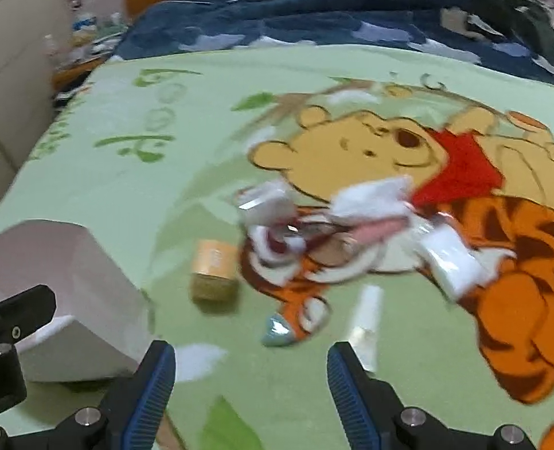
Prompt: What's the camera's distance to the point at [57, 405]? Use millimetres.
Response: 347

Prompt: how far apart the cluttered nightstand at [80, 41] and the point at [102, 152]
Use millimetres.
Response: 1440

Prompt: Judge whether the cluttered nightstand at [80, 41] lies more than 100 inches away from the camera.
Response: No.

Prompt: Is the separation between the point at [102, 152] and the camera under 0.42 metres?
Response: No.

